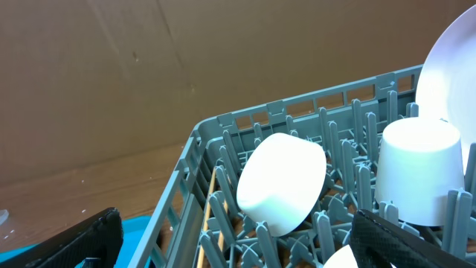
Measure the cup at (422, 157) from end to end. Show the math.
True span ≈ 10.0 cm
Opposite edges: (414, 223), (428, 118)
Apparent span = sqrt((428 - 414)^2 + (223 - 118)^2) = 106 px
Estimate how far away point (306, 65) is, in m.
0.553
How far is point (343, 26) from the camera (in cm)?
51.2
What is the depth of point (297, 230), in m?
0.257
